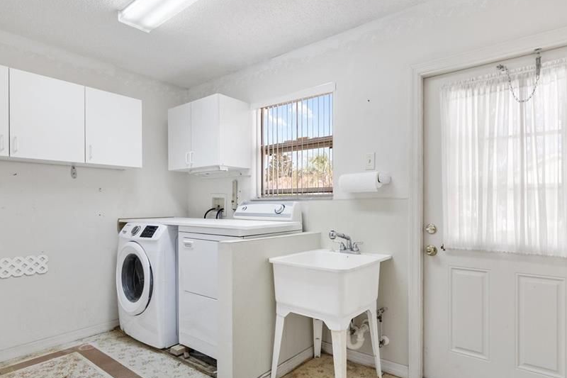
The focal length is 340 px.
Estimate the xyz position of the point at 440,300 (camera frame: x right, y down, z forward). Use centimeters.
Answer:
(102, 73, 214)

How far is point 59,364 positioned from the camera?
2449 mm

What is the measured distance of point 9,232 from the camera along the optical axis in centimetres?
265

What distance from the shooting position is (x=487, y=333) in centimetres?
196

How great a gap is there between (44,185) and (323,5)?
2571mm

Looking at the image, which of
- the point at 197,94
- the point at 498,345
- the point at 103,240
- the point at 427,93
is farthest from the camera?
the point at 197,94

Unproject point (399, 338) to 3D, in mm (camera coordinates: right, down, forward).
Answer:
(793, 1022, 2242)

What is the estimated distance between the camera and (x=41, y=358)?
256cm

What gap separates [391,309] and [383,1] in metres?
2.04

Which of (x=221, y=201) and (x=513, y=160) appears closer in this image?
(x=513, y=160)

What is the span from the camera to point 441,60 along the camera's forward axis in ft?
7.07

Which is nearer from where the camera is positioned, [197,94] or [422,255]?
[422,255]

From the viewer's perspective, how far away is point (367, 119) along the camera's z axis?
8.11 ft

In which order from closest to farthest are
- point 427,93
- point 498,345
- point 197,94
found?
point 498,345 < point 427,93 < point 197,94

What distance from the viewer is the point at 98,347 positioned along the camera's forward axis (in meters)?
2.75

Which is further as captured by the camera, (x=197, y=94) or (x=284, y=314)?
(x=197, y=94)

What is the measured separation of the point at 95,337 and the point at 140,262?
31.1 inches

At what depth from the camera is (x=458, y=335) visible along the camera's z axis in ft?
6.76

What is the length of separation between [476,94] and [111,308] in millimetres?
3445

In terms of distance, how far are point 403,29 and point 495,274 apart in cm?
168

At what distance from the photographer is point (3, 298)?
2599 mm

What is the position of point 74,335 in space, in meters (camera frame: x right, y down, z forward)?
(-1.79, 1.26, 2.91)

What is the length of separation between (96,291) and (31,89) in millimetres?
1746
